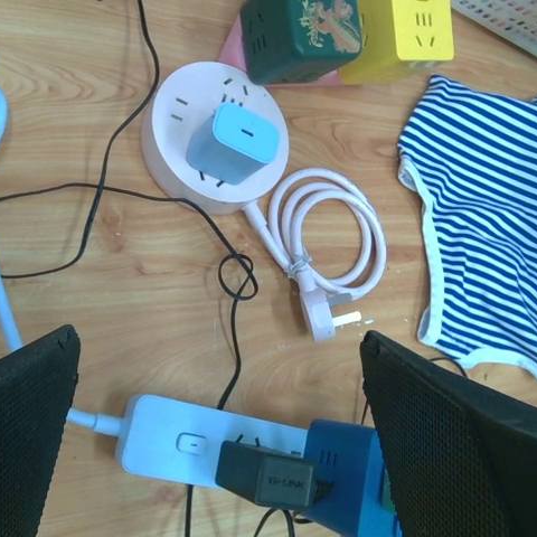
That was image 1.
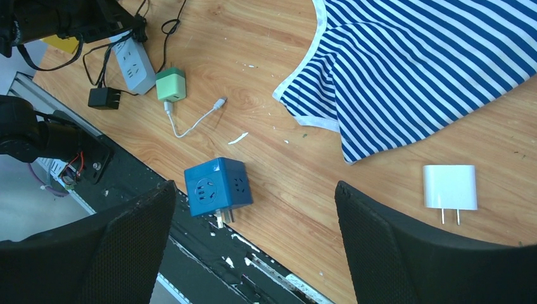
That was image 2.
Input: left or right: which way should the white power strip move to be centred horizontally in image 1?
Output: right
